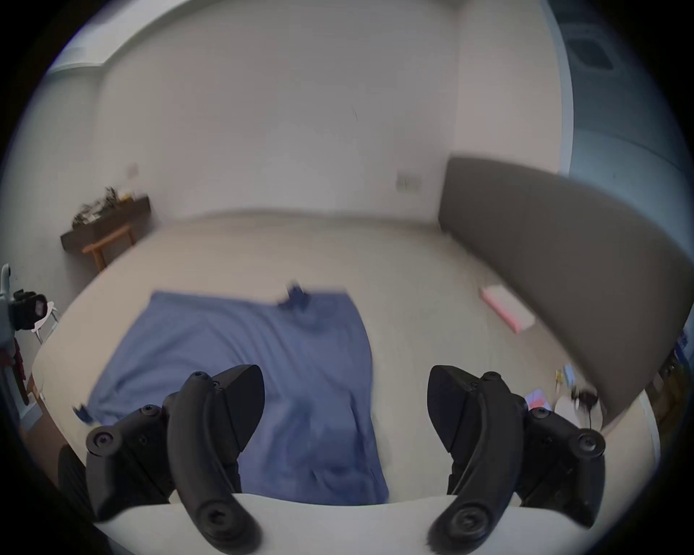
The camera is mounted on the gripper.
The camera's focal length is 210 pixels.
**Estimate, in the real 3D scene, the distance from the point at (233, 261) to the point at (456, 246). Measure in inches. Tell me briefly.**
My estimate is 42.2 in.

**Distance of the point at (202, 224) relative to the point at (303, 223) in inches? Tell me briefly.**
roughly 26.5 in

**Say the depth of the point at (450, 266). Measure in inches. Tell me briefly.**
Roughly 31.5 in.

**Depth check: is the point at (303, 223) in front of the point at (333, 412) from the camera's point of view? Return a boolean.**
false

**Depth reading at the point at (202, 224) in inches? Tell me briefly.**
Around 41.5 in.

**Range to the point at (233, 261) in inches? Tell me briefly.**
I'd say 27.8 in.

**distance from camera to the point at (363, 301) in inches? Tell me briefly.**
Somewhere near 22.7 in.

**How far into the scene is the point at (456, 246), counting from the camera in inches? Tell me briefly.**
Estimated at 39.4 in.

